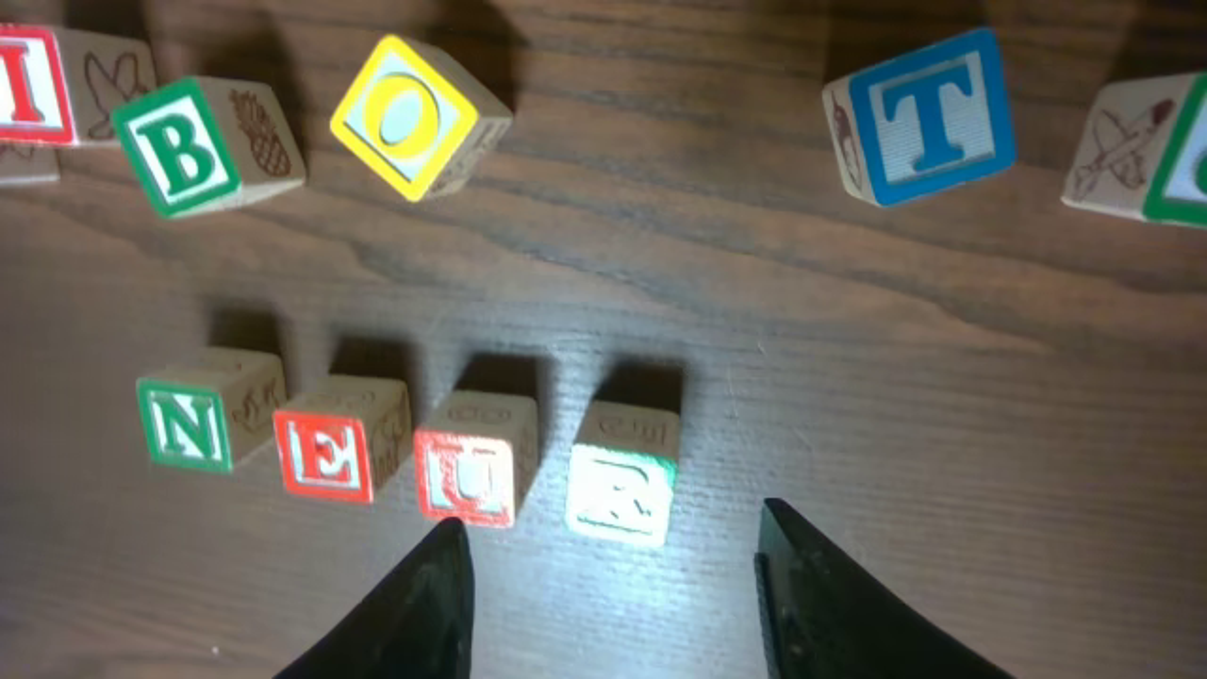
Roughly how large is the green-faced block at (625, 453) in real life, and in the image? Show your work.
Physical size ~ 4.0 cm
Opposite edges: (613, 539), (632, 406)
Apparent size = sqrt((632 - 613)**2 + (539 - 406)**2) = 134 px
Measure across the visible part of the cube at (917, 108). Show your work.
Physical size ~ 3.0 cm
Opposite edges: (901, 57), (944, 190)
Apparent size = sqrt((944 - 901)**2 + (190 - 57)**2) = 140 px
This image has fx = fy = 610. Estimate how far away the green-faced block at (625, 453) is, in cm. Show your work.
Depth = focal length * physical size / apparent size = 610 * 4.0 / 134 = 18.2 cm
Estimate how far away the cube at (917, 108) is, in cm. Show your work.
Depth = focal length * physical size / apparent size = 610 * 3.0 / 140 = 13.1 cm
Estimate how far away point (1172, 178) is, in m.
0.128
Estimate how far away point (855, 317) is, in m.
0.178
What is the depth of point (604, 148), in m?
0.174
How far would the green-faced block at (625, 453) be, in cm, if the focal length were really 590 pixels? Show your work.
Depth = focal length * physical size / apparent size = 590 * 4.0 / 134 = 17.6 cm
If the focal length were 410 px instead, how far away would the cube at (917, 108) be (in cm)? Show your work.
Depth = focal length * physical size / apparent size = 410 * 3.0 / 140 = 8.8 cm
